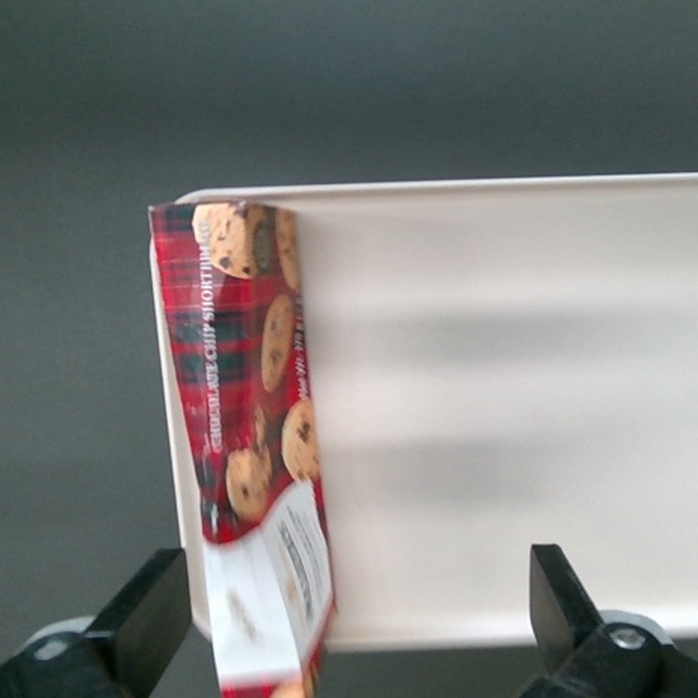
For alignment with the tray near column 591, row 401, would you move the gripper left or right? Should be right.
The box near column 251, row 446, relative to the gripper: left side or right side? Pretty sure it's left.
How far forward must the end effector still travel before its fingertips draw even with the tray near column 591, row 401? 17.3 centimetres.
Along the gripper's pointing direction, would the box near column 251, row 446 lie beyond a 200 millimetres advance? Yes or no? No.
